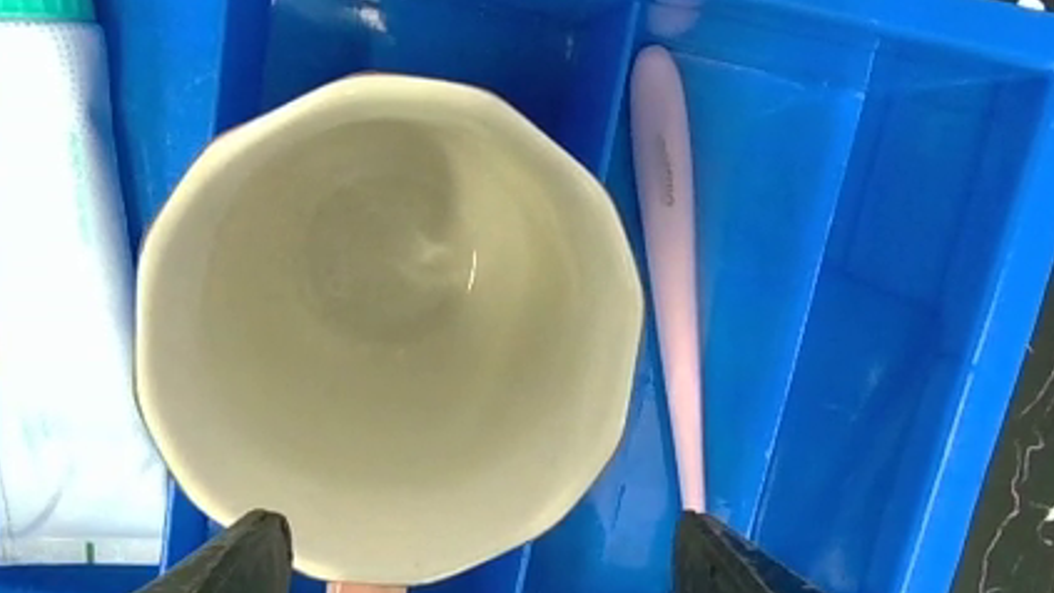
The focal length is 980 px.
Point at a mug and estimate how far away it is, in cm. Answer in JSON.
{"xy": [389, 287], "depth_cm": 25.2}
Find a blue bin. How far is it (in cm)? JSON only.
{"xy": [893, 128], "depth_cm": 24.7}
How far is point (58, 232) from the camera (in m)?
0.231
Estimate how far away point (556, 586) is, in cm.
29.5
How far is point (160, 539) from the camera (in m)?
0.267
